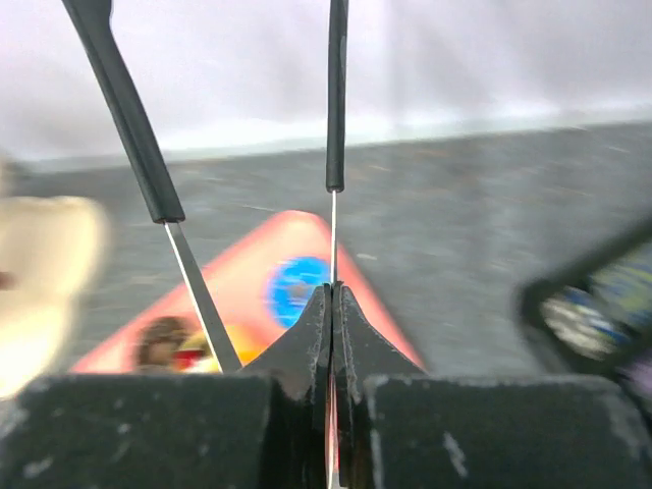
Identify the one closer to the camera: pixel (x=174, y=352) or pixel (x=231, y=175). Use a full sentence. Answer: Comparing how far pixel (x=174, y=352) and pixel (x=231, y=175) are from the camera, the nearer is pixel (x=174, y=352).
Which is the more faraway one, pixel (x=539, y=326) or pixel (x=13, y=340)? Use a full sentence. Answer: Checking pixel (x=539, y=326) against pixel (x=13, y=340), the farther from the camera turns out to be pixel (x=13, y=340).
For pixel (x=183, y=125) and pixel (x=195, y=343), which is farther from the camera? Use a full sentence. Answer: As for pixel (x=183, y=125) and pixel (x=195, y=343), the farther away is pixel (x=183, y=125).
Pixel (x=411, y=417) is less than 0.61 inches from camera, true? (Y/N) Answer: N
